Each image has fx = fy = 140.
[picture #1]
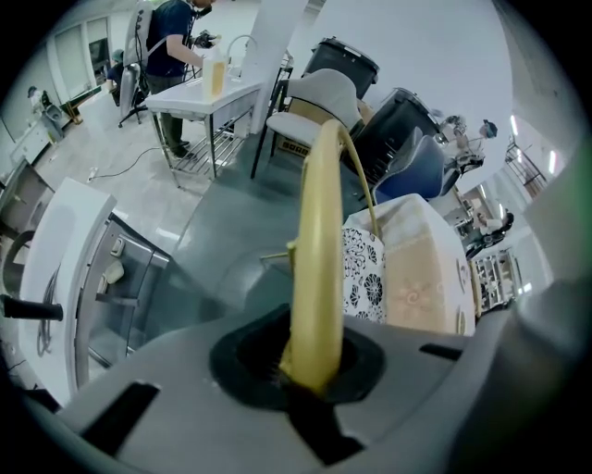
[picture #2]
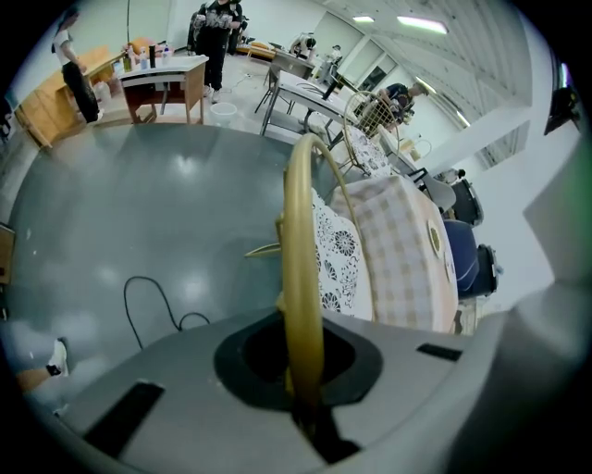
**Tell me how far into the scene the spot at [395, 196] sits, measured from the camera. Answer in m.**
About 0.382 meters.

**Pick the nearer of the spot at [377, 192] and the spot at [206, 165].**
The spot at [377, 192].

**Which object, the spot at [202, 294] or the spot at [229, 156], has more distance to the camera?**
The spot at [229, 156].

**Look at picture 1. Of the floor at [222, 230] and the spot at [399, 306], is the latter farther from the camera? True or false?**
False.

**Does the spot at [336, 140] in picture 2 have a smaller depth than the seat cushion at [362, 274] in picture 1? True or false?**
False.

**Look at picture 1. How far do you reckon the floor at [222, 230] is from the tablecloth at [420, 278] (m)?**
About 0.862 meters.

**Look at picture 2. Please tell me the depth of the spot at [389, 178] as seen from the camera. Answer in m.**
About 0.393 meters.

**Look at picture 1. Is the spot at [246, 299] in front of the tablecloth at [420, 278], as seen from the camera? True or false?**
False.

